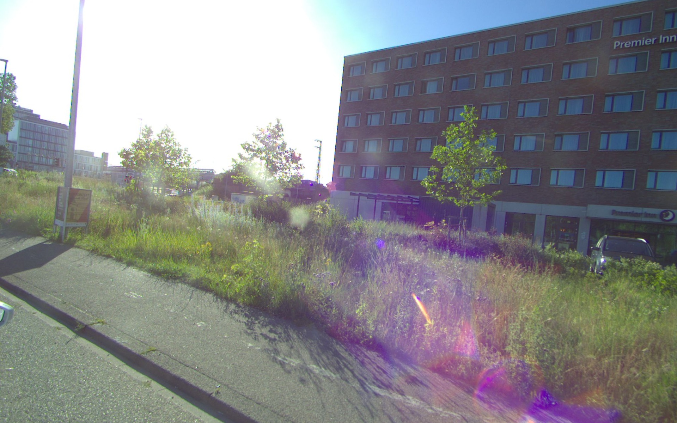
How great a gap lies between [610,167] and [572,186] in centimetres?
291

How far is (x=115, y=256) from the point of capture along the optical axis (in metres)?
6.97

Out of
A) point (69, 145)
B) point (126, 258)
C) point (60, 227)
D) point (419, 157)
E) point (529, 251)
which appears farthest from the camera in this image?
point (419, 157)

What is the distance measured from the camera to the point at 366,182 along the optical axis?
40942 mm

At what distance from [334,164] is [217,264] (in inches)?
1456

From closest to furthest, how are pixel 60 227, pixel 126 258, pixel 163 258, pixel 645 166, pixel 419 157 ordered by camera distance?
1. pixel 126 258
2. pixel 163 258
3. pixel 60 227
4. pixel 645 166
5. pixel 419 157

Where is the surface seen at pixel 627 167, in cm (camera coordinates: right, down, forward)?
(2293, -408, 2776)

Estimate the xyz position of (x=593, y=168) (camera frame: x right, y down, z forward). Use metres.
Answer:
(21.10, -4.19, 28.93)

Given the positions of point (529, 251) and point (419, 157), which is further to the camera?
point (419, 157)

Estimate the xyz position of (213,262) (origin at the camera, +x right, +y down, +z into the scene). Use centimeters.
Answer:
(-272, 85, 747)

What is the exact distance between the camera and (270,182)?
17.7 meters

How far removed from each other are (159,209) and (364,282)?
11319 mm

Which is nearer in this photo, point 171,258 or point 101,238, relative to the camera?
point 171,258

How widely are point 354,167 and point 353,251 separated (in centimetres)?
3270

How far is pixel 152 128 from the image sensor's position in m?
31.3

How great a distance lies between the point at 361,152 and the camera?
41405 mm

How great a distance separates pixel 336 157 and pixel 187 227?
33446 millimetres

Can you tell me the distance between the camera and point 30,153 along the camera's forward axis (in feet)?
223

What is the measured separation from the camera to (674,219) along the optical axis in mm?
24189

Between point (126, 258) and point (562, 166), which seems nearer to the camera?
point (126, 258)

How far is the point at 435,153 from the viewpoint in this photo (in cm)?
1223

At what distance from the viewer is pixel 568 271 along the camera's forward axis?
11494 millimetres

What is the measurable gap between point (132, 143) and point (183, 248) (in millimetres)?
27507
